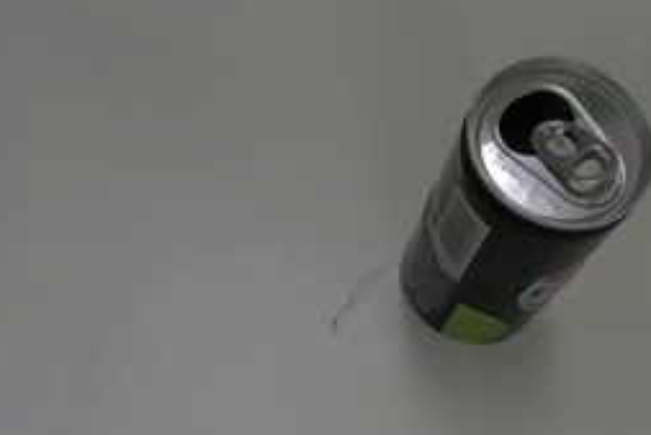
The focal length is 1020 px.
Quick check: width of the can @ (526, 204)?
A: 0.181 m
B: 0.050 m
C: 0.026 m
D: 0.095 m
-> B
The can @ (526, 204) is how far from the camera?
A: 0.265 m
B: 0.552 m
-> A
